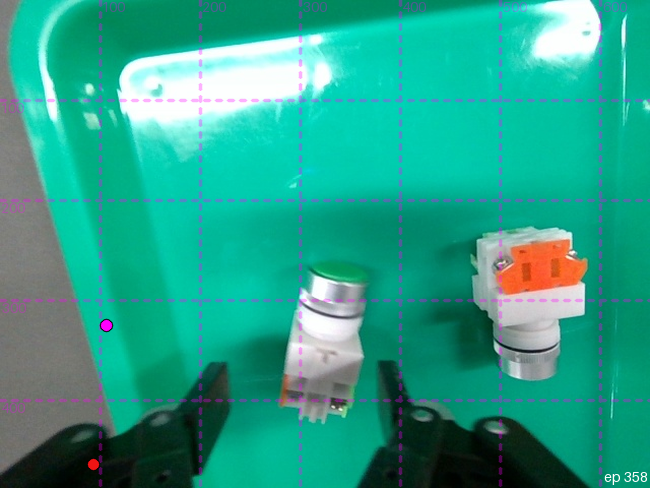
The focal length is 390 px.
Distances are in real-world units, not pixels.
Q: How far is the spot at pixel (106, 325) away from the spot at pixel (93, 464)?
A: Around 76 mm.
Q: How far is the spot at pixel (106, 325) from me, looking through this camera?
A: Looks like 162 mm.
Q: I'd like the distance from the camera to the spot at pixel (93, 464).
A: Estimated at 98 mm.
